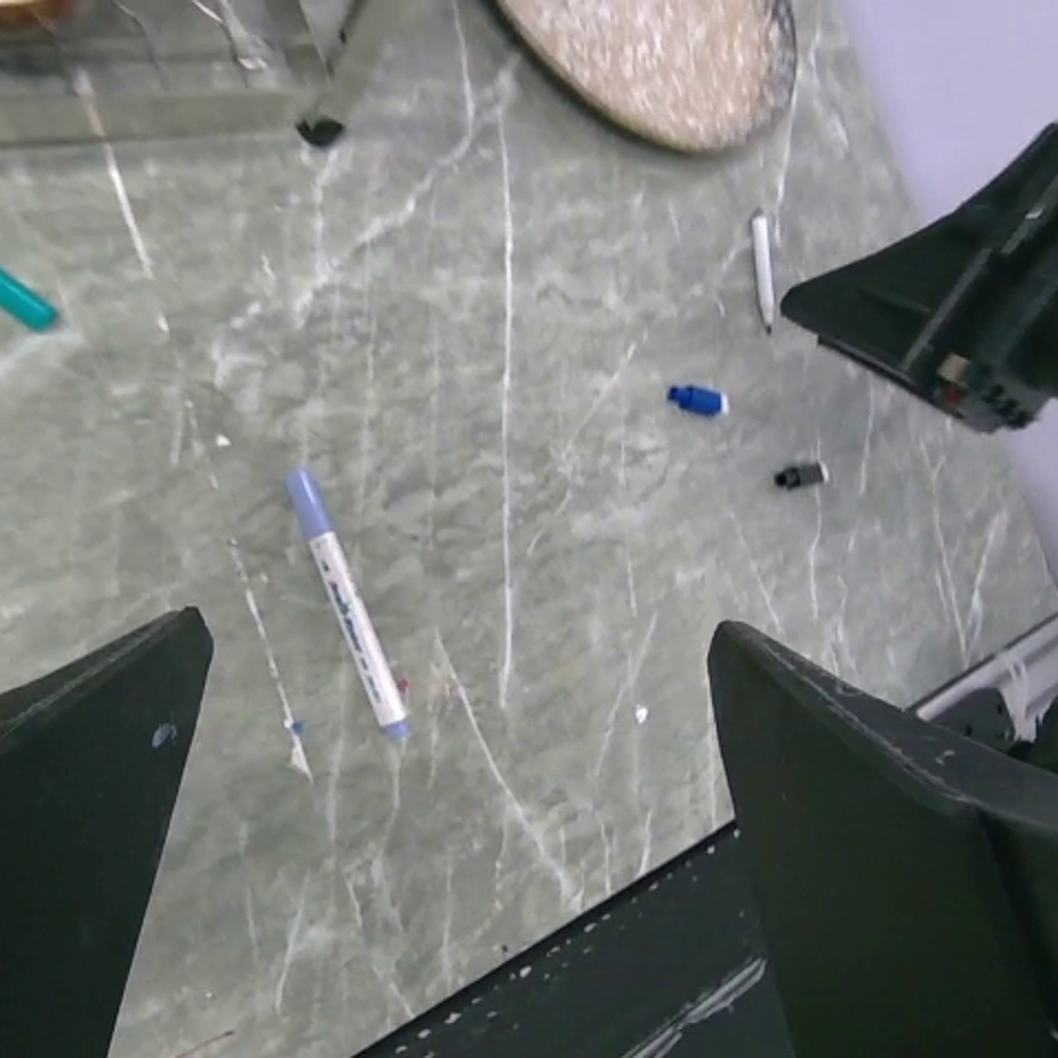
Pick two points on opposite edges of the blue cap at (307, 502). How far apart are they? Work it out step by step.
True size ~ 3.0 cm
Edges: (297, 471), (318, 535)
Size in the image = sqrt((318 - 297)**2 + (535 - 471)**2) = 67 px
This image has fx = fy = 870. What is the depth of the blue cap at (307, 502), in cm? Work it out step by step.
Depth = focal length * true size / size in the image = 870 * 3.0 / 67 = 39.0 cm
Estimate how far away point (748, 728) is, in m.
0.13
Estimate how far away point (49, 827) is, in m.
0.10
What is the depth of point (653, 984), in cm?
40.9
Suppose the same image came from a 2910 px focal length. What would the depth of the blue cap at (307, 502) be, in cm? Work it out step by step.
Depth = focal length * true size / size in the image = 2910 * 3.0 / 67 = 130.3 cm
